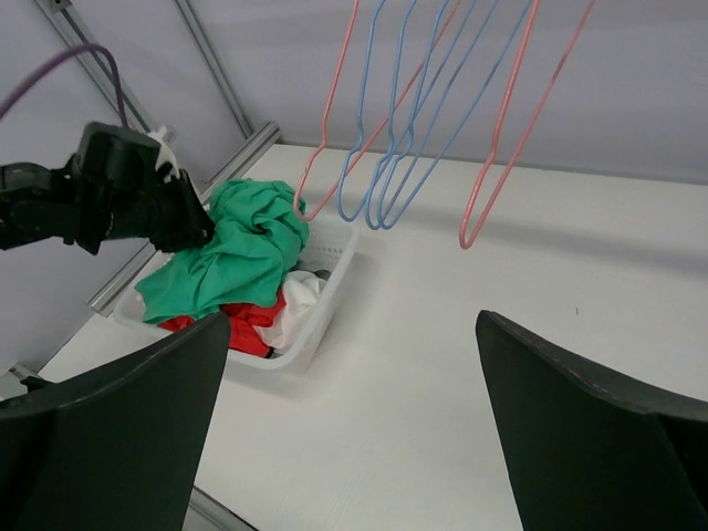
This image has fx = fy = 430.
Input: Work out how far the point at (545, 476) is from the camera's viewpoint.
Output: Somewhere near 3.9 inches.
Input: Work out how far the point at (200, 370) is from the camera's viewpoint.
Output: Somewhere near 4.8 inches.
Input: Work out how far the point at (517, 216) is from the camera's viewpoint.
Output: Somewhere near 28.3 inches.
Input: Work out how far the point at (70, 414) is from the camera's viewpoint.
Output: Somewhere near 2.7 inches.
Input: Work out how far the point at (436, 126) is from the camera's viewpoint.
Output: Somewhere near 33.6 inches.
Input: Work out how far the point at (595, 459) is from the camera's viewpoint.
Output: Somewhere near 3.0 inches.
